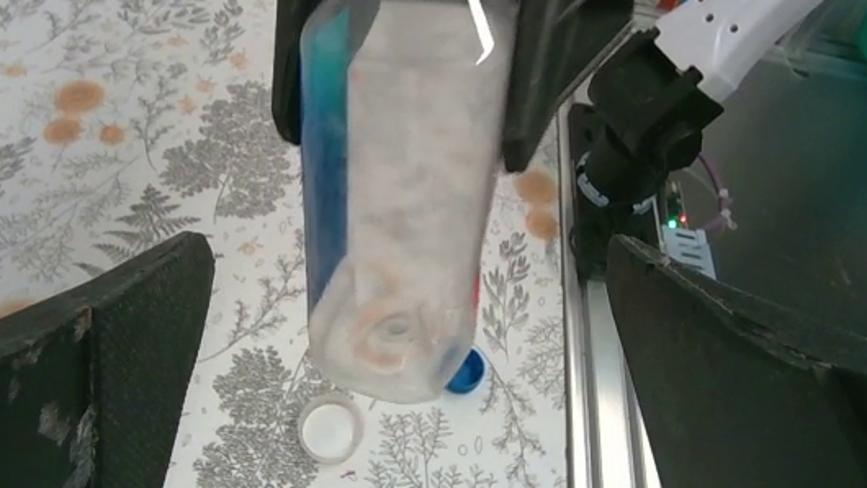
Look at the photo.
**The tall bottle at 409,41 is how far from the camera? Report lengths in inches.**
5.7 in

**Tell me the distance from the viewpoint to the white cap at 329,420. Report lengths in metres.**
0.407 m

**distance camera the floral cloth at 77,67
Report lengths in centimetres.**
57.3 cm

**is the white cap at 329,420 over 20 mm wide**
yes

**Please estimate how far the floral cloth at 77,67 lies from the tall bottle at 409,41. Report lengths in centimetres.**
52.2 cm

